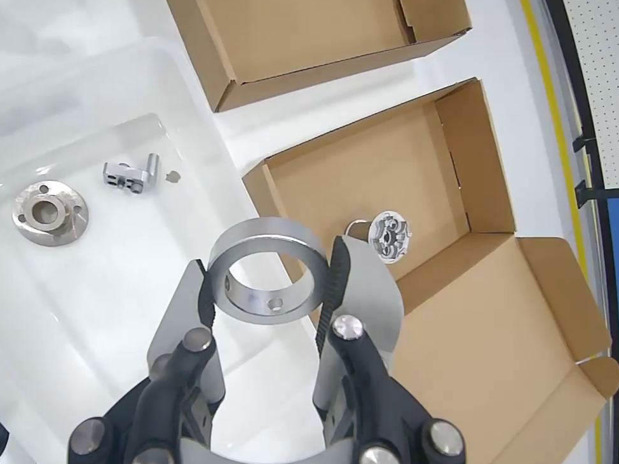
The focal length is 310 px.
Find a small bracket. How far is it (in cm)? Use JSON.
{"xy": [128, 174], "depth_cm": 27.1}
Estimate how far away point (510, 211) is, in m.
0.40
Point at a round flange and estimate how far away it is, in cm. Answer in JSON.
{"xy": [51, 213], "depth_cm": 25.1}
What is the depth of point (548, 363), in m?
0.40
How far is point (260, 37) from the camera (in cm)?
31.5
